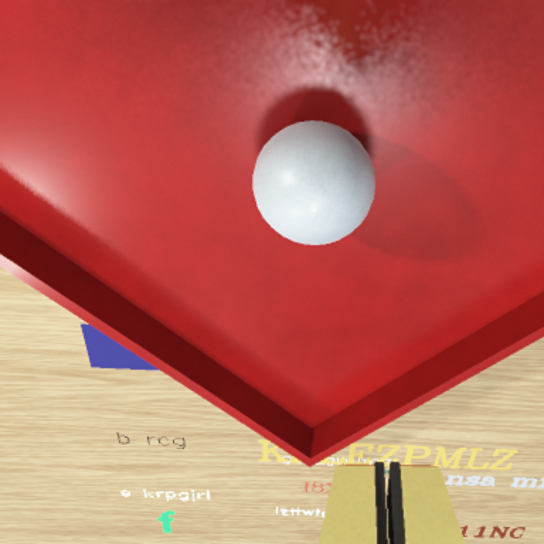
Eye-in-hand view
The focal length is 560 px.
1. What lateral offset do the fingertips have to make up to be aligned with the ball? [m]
0.02m to the left
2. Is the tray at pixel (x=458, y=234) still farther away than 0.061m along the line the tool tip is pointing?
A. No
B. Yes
B
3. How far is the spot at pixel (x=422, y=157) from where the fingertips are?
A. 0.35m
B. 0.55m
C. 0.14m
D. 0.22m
C
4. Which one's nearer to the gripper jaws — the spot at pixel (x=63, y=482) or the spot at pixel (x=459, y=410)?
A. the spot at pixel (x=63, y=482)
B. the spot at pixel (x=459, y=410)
B
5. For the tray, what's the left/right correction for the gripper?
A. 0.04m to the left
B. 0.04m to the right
B
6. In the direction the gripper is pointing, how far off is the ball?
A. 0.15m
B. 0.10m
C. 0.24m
B
